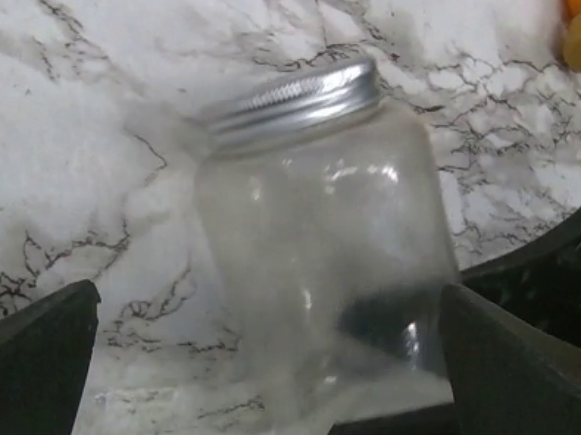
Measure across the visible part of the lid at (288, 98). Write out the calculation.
Actual span ≈ 1.9 cm
Edge pixels: (282, 77), (298, 129)
Span in pixels = √((298 - 282)² + (129 - 77)²) = 54 px
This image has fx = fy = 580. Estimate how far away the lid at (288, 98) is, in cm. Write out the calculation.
Depth = focal length · actual span / span in pixels = 580 · 1.9 / 54 = 20.4 cm
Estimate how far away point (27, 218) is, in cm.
16.3
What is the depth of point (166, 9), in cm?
18.5
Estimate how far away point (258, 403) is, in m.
0.212
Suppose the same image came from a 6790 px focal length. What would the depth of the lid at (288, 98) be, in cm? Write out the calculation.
Depth = focal length · actual span / span in pixels = 6790 · 1.9 / 54 = 238.9 cm
